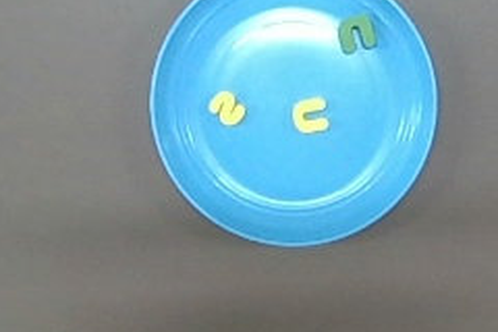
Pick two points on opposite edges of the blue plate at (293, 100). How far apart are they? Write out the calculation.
True size ≈ 19.8 cm
Edges: (150, 103), (436, 103)
Size in the image = 436 - 150 = 286 px
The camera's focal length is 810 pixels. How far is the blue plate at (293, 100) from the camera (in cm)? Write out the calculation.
Depth = focal length * true size / size in the image = 810 * 19.8 / 286 = 56.1 cm
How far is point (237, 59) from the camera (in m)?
0.568
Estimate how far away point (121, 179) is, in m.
0.588
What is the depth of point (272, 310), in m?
0.601
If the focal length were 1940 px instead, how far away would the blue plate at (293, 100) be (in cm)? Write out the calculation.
Depth = focal length * true size / size in the image = 1940 * 19.8 / 286 = 134.3 cm
